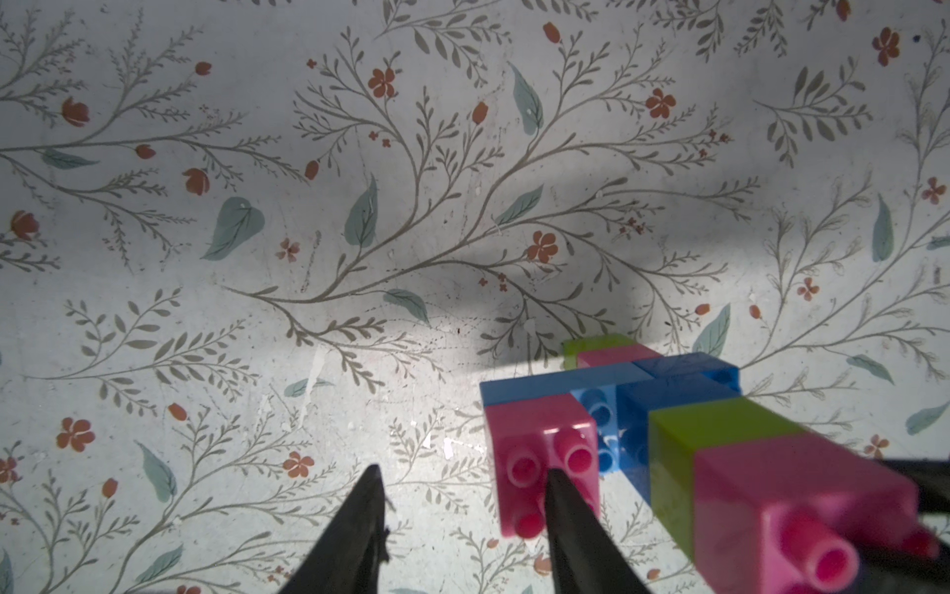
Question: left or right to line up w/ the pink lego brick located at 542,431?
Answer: right

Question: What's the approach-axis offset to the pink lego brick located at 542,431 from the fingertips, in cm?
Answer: 0.9

